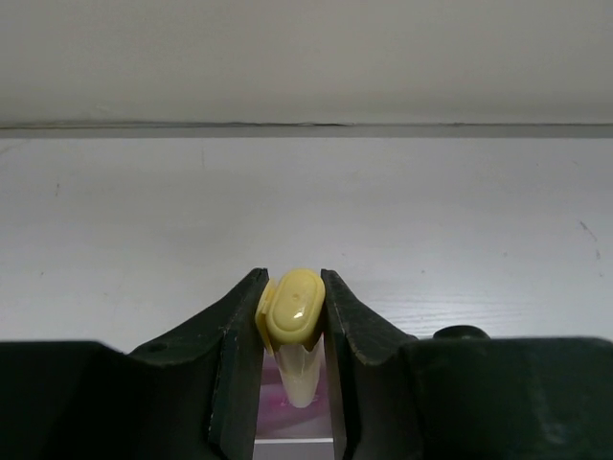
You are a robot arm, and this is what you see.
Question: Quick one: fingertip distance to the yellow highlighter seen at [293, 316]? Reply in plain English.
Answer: 0.039 m, roughly.

